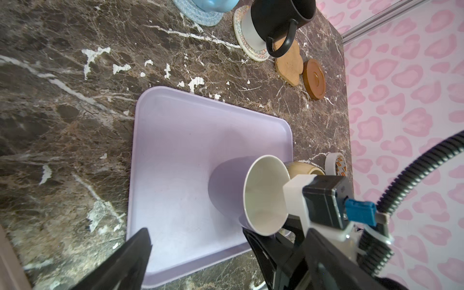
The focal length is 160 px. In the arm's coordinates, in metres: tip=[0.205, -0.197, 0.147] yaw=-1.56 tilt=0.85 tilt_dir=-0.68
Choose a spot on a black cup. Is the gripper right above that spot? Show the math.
Black cup: at (278, 16)
Where the gripper would land: (159, 202)
Gap right in the image ≈ 0.138 m
Gap up in the image ≈ 0.258 m
Image right, in the arm's axes = (cos(yaw), sin(yaw)) = (cos(-1.56), sin(-1.56)) = (0.011, -1.000)
Image up, in the arm's axes = (-sin(yaw), cos(yaw)) = (1.000, 0.011)
Move = gap right × image right + gap up × image up = 0.138 × (0.011, -1.000) + 0.258 × (1.000, 0.011) = (0.260, -0.135) m
Target = tip + move = (0.205, -0.197) + (0.260, -0.135) = (0.465, -0.332) m
Length of the move = √(0.260² + (-0.135)²) = 0.293 m
Lined up (within 0.02 m)? 0.293 ≥ 0.02, so no
